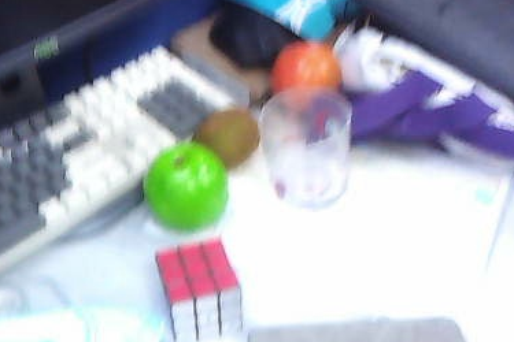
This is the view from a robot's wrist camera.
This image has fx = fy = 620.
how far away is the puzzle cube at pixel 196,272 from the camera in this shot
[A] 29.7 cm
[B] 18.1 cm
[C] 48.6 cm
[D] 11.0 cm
C
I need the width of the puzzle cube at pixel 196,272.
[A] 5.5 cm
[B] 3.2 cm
A
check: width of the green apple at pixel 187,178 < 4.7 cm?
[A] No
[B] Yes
A
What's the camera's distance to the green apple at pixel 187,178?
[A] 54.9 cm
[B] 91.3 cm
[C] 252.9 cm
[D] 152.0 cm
A
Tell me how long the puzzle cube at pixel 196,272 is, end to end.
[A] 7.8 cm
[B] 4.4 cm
A
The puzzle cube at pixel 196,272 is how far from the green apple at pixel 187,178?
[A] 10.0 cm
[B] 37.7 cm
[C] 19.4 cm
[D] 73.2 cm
A
